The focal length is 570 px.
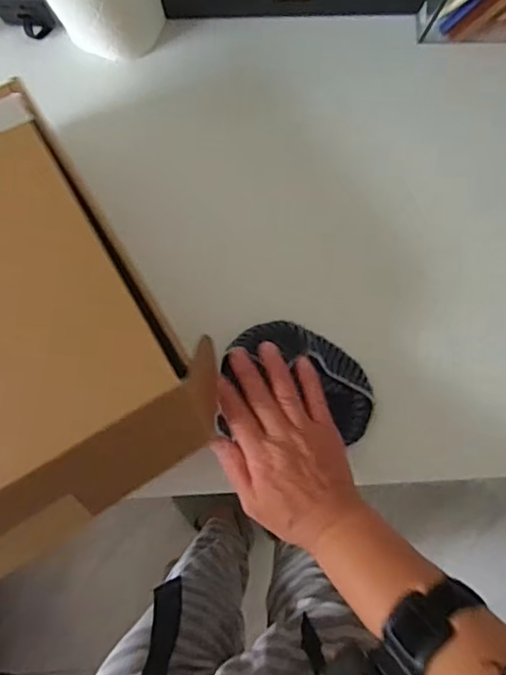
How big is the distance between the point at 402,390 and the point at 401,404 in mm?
13

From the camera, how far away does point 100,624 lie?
124.6cm

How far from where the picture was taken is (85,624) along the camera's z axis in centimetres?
124.8

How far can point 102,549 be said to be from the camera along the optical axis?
49.93 inches

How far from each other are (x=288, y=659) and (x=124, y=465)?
0.25 meters

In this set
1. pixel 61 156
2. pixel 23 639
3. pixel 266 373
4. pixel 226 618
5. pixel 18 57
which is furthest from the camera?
pixel 23 639

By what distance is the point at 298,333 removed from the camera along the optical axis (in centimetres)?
49.1

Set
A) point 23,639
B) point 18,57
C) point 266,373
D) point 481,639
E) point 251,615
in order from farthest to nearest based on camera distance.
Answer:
point 23,639
point 251,615
point 18,57
point 266,373
point 481,639

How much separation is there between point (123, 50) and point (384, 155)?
0.811ft

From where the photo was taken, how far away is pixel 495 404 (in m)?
0.52

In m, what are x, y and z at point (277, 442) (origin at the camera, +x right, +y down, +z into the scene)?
(0.019, 0.079, 0.443)

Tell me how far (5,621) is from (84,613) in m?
0.16

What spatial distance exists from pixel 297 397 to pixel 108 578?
0.98 metres

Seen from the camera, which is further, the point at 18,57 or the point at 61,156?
the point at 18,57

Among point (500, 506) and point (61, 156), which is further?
point (500, 506)

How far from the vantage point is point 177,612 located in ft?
1.88

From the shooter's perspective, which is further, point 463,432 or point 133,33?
point 463,432

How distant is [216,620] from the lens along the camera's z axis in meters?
0.73

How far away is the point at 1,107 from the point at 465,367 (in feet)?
1.43

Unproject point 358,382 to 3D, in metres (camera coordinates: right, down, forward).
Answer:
(0.092, 0.038, 0.500)

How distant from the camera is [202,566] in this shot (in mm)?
912

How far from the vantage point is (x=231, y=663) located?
55.5 cm

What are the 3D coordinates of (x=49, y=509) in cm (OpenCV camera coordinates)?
(-13.9, 11.6, 40.5)
